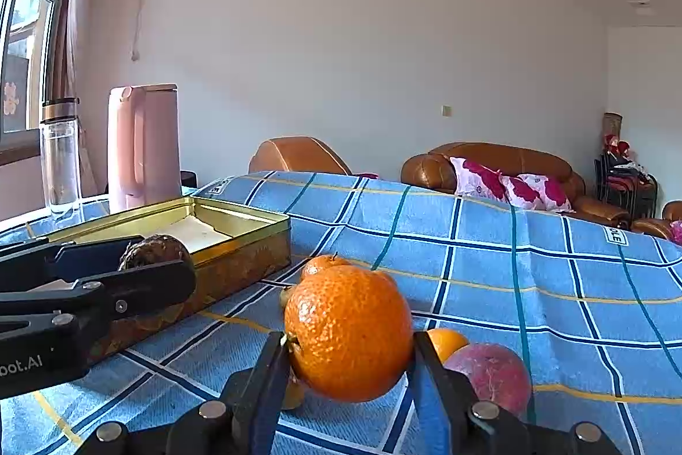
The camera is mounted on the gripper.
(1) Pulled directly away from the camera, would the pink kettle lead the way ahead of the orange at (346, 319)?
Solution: yes
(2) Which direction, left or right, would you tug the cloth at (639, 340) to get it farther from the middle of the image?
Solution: right
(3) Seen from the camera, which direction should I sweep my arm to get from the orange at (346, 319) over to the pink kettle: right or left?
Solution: left
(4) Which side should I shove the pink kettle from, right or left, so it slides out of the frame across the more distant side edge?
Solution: left
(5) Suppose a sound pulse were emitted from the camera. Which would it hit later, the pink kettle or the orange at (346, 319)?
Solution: the pink kettle
